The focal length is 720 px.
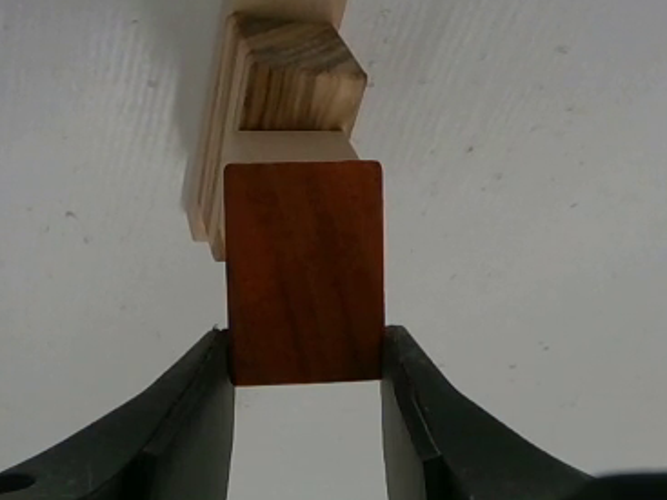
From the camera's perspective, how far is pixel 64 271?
24.1cm

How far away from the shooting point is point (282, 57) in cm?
17.0

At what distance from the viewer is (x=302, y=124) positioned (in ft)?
0.579

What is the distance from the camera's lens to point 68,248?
234 mm

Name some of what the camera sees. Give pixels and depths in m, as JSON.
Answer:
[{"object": "orange-red wedge", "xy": [304, 275], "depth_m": 0.134}, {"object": "wood block tower", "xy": [280, 66], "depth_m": 0.167}]

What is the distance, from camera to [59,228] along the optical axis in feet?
0.750

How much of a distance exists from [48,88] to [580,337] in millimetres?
276

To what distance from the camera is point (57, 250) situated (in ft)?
0.766

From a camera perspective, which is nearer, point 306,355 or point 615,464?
point 306,355

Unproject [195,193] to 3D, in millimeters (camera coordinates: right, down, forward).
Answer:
(-43, -18, 226)

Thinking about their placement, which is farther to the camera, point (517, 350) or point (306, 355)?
point (517, 350)

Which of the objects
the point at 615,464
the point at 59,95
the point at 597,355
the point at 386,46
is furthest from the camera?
the point at 615,464

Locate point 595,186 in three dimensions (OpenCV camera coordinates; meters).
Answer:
(0.105, -0.026, 0.289)

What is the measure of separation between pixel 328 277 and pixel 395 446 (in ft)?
0.111

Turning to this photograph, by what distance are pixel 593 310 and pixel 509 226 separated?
8.9 cm

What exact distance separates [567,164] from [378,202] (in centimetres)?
16.6

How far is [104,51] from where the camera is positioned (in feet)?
0.640

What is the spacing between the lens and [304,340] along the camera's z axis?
13.6cm
